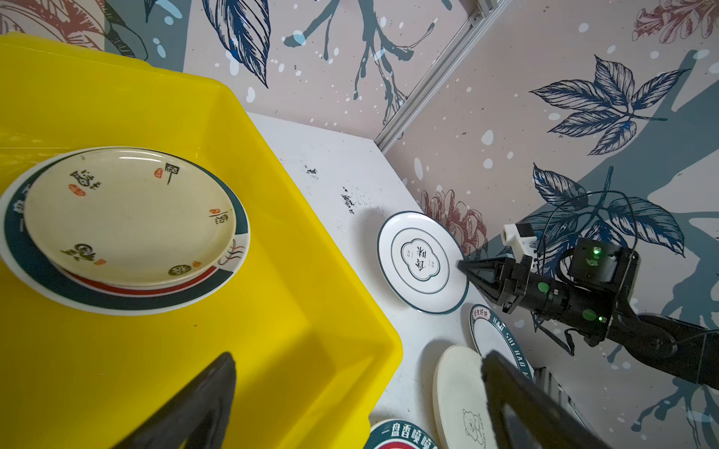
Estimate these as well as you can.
the depth at the spot at pixel <578, 279> (millimetres)? -> Approximately 363mm.
Could you tell me how far apart the spot at pixel <225, 287> and the spot at pixel <578, 279> really are (millimetres)? -> Approximately 467mm.
Given the spot at pixel <653, 107> and the spot at pixel <155, 221>, return the one farther from the camera. -> The spot at pixel <653, 107>.
At what distance from the camera does the spot at pixel <507, 112> appear (millimetres)? -> Approximately 610mm.
Estimate the distance between the camera and the spot at pixel <314, 163>. Give it in millimetres. -> Approximately 518mm.
please estimate depth for the spot at pixel <225, 287>
Give it in millimetres. -> Approximately 266mm.
